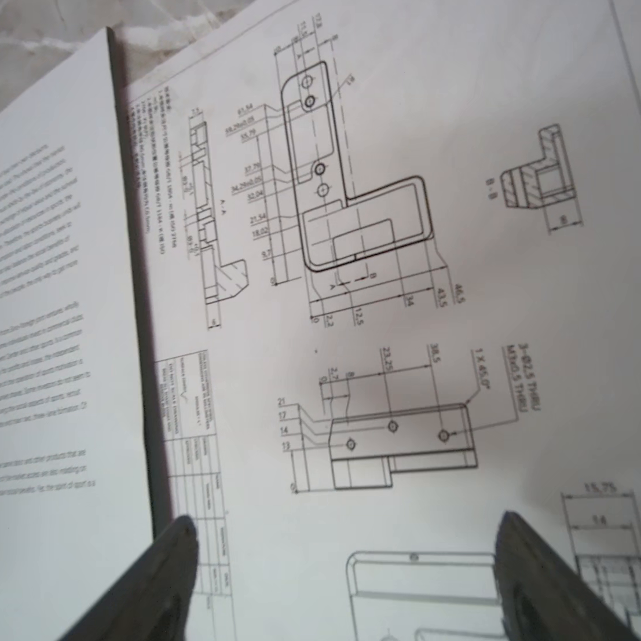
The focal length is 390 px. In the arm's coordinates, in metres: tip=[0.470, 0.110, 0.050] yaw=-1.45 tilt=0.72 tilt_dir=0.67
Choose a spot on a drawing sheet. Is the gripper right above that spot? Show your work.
Drawing sheet: pixel (461, 331)
Going straight down, the gripper lands at: (380, 499)
Gap right in the picture ≈ 0.026 m
Gap up in the picture ≈ 0.047 m
Picture right, in the arm's axes = (cos(yaw), sin(yaw)) = (cos(-1.45), sin(-1.45)) = (0.121, -0.993)
Picture up, in the arm's axes = (-sin(yaw), cos(yaw)) = (0.993, 0.121)
Move = gap right × picture right + gap up × picture up = 0.026 × (0.121, -0.993) + 0.047 × (0.993, 0.121) = (0.050, -0.020) m
Target = tip + move = (0.470, 0.110) + (0.050, -0.020) = (0.520, 0.090) m
Length of the move = √(0.050² + (-0.020)²) = 0.054 m
Lined up (within 0.02 m)? 0.054 ≥ 0.02, so no
